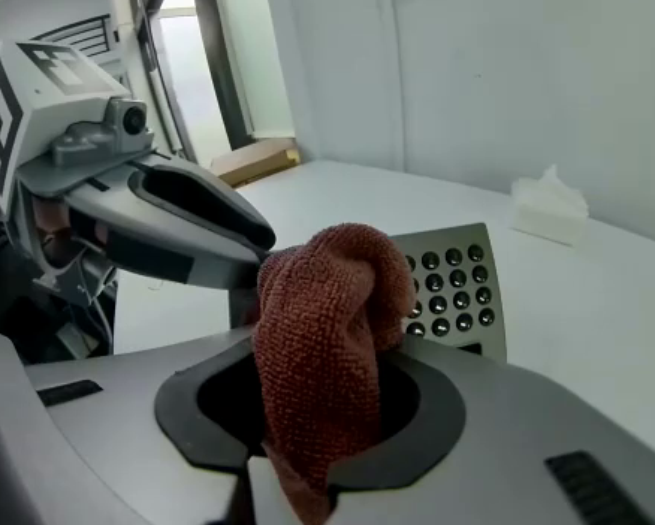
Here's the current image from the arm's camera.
### What's the distance to the bunched red-brown cloth near x=326, y=313 from the camera position?
~64 mm

### What's the distance to point x=428, y=151 from the camera position?
~461 mm

### What's the distance to point x=426, y=278 from the camera position?
~118 mm

### What's the distance to point x=287, y=338 from the camera position?
~63 mm

